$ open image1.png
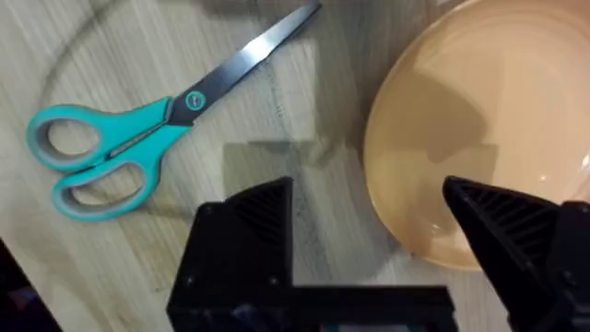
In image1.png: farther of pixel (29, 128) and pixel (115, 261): Pixel (115, 261).
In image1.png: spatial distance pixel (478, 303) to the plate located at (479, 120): 5.8 inches.
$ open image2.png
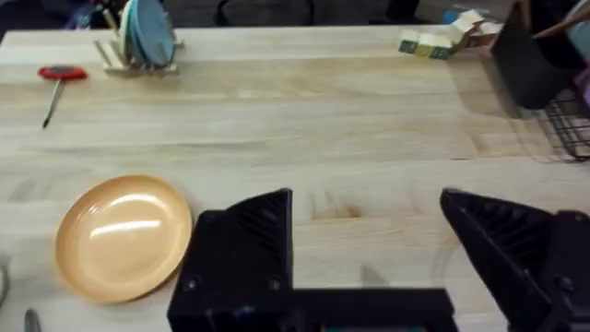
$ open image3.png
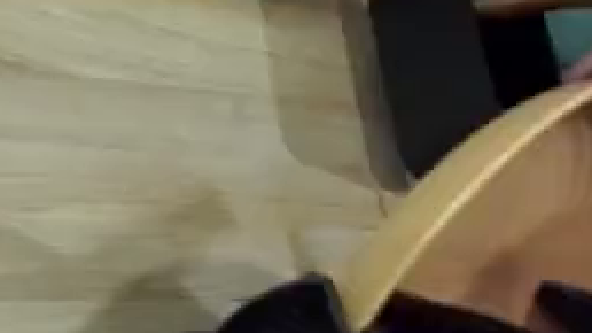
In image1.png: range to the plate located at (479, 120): 9.0 inches.
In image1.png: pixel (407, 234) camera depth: 9.5 inches.
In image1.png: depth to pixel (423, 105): 8.8 inches.
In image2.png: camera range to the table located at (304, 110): 23.0 inches.
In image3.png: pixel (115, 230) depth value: 18.6 inches.
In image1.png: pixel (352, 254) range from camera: 10.0 inches.
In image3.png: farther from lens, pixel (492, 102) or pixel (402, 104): Pixel (402, 104).
